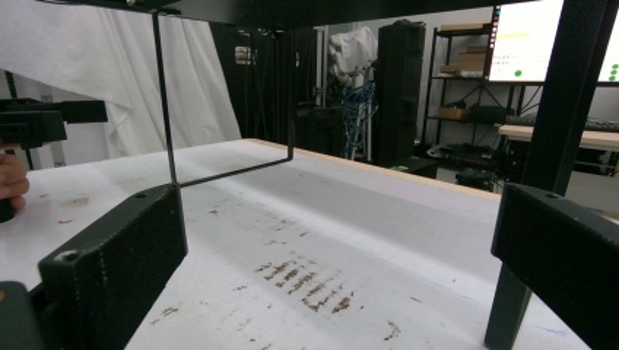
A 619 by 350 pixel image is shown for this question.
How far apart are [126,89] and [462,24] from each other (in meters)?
2.887

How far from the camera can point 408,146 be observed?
2.600 m

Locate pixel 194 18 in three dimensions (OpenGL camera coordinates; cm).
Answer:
(-14.2, 19.4, -39.1)

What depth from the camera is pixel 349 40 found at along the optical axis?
9.468 feet

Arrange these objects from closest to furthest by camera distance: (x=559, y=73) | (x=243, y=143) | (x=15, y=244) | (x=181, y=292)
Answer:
(x=559, y=73) → (x=181, y=292) → (x=15, y=244) → (x=243, y=143)

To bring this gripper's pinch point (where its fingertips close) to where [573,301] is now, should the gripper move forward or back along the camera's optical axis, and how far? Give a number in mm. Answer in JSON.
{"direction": "back", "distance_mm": 44}

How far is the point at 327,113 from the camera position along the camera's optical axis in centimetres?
218.5

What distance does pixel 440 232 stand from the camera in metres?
0.295

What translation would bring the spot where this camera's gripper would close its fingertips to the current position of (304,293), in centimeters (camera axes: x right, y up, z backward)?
(-1.2, -7.2, -9.5)

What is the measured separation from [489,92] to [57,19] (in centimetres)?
317.3

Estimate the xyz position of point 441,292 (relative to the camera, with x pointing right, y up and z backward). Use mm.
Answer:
(88, -79, -211)

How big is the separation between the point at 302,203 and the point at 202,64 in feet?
5.859

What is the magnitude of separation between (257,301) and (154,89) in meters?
1.793

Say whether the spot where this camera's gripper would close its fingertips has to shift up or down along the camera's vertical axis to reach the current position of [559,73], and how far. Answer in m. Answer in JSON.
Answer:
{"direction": "up", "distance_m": 0.045}

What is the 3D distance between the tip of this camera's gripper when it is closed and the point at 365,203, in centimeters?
25.4

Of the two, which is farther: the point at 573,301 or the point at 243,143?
the point at 243,143

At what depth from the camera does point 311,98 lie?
2658 millimetres

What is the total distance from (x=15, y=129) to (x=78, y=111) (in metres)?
0.103

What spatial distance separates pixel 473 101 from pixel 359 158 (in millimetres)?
1314

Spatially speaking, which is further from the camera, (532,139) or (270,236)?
(270,236)

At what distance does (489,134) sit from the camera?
297.7cm

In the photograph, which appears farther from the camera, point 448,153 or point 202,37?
point 448,153

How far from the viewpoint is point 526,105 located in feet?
8.756

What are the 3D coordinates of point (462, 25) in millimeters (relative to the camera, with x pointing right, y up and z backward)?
(1381, 1345, -2847)

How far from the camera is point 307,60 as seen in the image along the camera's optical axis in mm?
2571

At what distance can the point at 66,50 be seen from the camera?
1441 millimetres

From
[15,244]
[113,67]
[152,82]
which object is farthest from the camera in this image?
[152,82]
